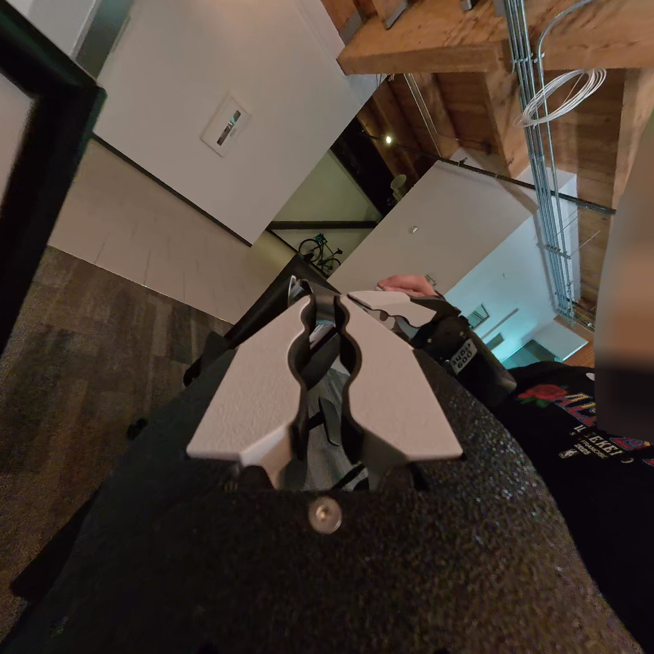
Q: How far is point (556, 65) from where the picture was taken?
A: 175.7 cm
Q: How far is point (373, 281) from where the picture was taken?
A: 444.8 cm
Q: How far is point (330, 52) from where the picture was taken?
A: 379.5 cm
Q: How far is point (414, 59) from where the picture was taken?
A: 268.4 cm
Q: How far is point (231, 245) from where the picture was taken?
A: 441.4 cm
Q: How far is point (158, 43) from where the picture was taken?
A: 317.5 cm
